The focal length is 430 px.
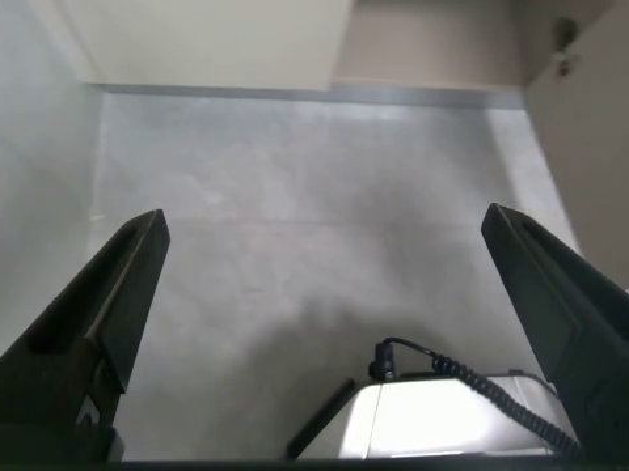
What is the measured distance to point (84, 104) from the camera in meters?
0.715

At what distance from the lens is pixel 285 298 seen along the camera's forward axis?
78.3 centimetres

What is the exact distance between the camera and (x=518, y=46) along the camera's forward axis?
0.812m

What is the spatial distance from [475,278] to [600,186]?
0.273 m

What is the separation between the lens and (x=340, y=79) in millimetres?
759

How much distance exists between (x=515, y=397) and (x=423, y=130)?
1.840 ft

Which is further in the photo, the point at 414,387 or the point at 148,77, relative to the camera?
the point at 148,77

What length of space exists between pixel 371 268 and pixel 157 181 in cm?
44.1

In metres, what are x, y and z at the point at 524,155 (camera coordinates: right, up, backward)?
(0.447, 0.172, -0.927)

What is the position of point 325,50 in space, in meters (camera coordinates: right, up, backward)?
(0.017, 0.296, -0.685)

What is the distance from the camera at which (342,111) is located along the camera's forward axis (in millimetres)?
896

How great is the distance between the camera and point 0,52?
1.552 ft

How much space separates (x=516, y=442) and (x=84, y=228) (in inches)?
29.26

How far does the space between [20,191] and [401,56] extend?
0.646 m

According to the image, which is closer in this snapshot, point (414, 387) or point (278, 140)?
point (414, 387)

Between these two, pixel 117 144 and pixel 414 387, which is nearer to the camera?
pixel 414 387

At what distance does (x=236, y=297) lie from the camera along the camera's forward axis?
30.32 inches

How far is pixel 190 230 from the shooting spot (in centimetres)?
79.0

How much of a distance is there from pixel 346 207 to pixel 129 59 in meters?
0.462

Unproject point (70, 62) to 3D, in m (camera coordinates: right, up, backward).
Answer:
(-0.383, 0.272, -0.651)

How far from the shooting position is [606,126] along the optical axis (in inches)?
25.31
